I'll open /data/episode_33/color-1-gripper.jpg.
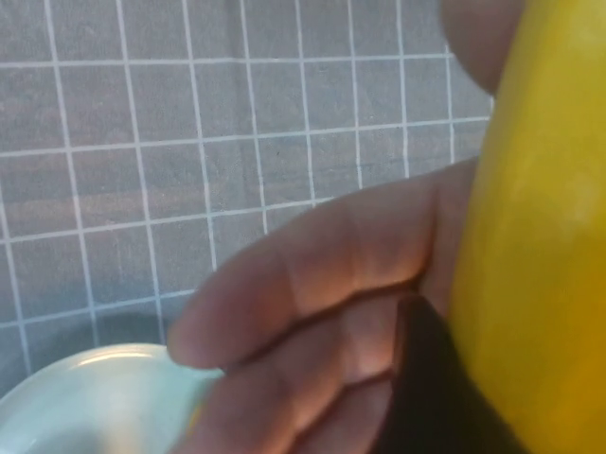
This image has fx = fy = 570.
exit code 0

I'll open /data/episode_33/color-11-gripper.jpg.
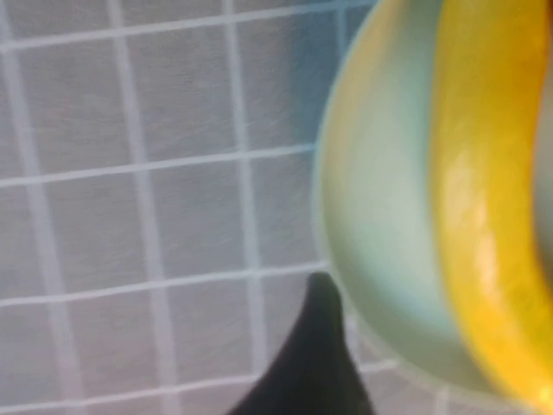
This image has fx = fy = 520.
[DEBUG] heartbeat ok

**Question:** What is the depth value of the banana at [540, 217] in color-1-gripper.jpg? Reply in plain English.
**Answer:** Around 0.08 m.

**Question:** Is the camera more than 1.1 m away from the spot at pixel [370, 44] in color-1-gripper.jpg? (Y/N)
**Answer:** N

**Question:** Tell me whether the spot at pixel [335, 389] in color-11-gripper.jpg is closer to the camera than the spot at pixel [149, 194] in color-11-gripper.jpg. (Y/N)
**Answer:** Y

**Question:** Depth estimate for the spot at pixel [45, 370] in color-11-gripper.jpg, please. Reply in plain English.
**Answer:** Estimated at 0.20 m.

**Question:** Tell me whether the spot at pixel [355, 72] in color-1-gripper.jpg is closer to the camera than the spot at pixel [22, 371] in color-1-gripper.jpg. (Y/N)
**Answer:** N

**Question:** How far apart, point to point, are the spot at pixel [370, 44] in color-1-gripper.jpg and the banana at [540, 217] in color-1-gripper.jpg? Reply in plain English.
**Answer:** About 0.41 m, straight-line.

